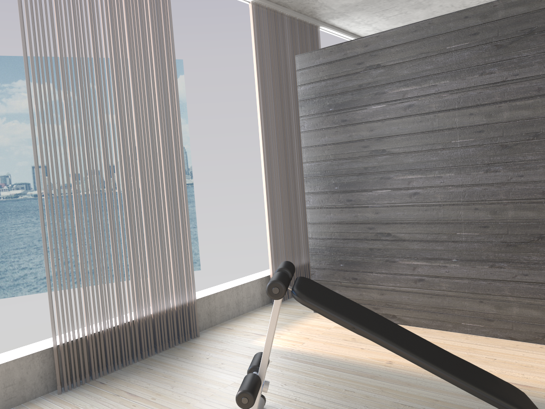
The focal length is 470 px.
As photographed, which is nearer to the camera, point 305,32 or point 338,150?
point 338,150

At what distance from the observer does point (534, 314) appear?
294 centimetres

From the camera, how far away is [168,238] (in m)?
3.38

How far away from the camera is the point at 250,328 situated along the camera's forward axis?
3.69 metres

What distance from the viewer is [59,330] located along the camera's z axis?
2.75 m

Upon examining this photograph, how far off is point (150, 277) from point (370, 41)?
231 cm

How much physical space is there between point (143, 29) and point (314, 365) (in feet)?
8.29

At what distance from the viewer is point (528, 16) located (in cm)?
282

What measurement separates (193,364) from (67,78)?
1.94m

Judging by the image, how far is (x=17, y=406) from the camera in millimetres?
2624

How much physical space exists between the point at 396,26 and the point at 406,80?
2.41 meters

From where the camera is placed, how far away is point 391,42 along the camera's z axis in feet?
11.0

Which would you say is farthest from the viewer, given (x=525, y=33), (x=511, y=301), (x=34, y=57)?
(x=34, y=57)

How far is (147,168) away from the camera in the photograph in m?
3.26

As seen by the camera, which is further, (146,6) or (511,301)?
(146,6)

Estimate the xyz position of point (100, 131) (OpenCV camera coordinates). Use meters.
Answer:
(-1.10, -0.46, 3.02)

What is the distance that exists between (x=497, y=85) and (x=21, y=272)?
104 ft

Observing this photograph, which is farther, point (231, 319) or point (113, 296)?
point (231, 319)

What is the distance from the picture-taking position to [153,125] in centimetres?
332

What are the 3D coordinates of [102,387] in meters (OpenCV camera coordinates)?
(-1.00, 1.08, 2.79)

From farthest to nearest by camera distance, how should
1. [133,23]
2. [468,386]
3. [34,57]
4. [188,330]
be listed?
[34,57]
[188,330]
[133,23]
[468,386]

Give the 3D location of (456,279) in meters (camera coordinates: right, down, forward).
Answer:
(1.25, 0.51, 3.22)

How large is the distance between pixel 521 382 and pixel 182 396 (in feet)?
5.89
